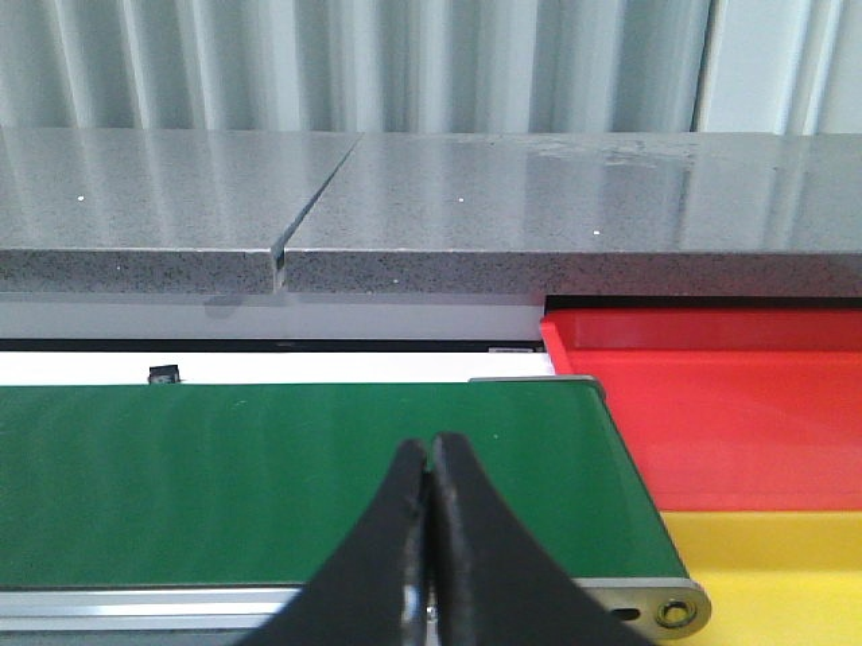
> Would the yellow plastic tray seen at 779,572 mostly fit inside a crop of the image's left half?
no
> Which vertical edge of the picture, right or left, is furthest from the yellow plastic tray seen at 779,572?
left
